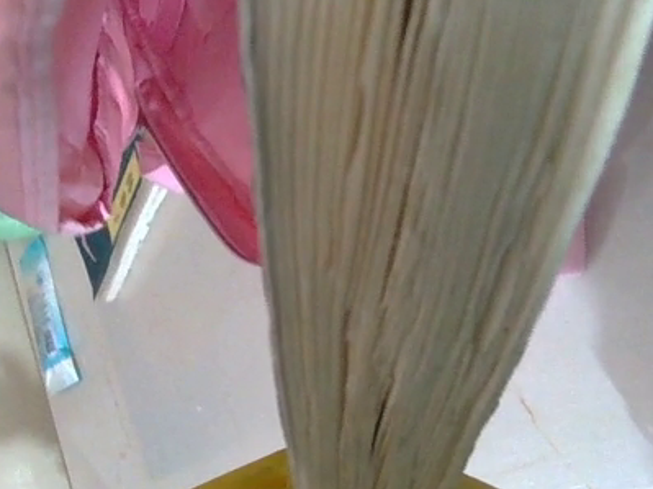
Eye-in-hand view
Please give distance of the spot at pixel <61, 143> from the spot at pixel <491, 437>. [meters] 0.247
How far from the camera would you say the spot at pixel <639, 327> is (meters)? 0.267
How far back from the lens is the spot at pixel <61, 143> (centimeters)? 22.2
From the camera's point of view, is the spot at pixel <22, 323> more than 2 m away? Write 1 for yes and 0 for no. 0
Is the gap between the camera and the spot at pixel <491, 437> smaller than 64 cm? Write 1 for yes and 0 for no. 1
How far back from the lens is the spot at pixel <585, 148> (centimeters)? 5.3
